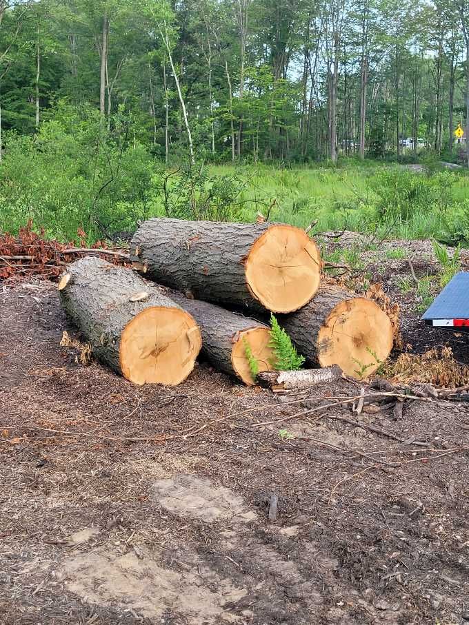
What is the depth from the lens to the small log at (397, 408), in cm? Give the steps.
Edge pixels: (399, 398), (397, 421)
Physical size parallel to the image plane ≈ 16.0 cm
Apparent size = √((399 - 397)² + (421 - 398)²) = 23 px
Focal length ≈ 630 px
Distance from the camera = focal length · physical size / apparent size = 630 · 16.0 / 23 = 438.3 cm
